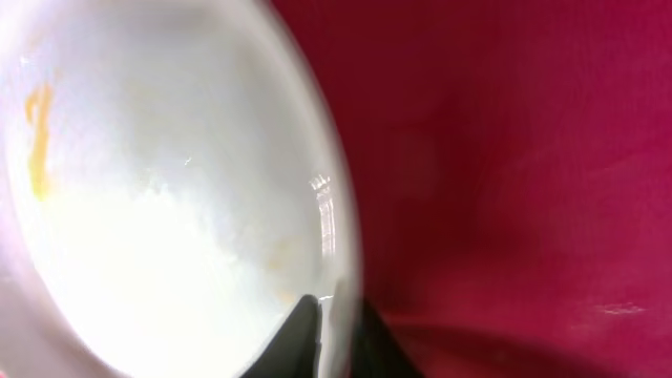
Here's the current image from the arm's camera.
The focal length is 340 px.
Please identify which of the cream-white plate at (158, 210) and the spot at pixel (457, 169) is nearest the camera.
spot at pixel (457, 169)
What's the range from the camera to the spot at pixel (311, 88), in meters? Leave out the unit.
0.10
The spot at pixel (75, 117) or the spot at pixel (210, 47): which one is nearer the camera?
spot at pixel (210, 47)
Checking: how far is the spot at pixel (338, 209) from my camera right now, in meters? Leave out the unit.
0.10
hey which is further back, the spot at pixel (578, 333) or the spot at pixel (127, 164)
spot at pixel (127, 164)
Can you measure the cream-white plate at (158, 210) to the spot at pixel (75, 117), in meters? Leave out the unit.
0.05
